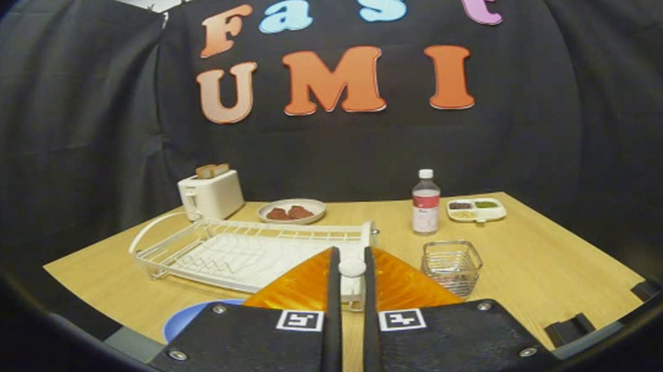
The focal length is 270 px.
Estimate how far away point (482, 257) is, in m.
0.443
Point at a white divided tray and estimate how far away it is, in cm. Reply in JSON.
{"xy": [487, 210], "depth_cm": 64.7}
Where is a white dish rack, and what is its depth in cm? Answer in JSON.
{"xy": [226, 254], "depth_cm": 50.8}
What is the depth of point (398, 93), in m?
0.869
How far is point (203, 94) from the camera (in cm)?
99.9
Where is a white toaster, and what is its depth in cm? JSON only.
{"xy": [212, 196], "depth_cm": 69.3}
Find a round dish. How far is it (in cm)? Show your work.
Position in the image: (308, 204)
Endpoints: (258, 211), (325, 211)
Span in the image = 325 - 258 = 67 px
Real span ≈ 20.0 cm
Distance = focal length · real span / span in the image = 270 · 20.0 / 67 = 80.6 cm
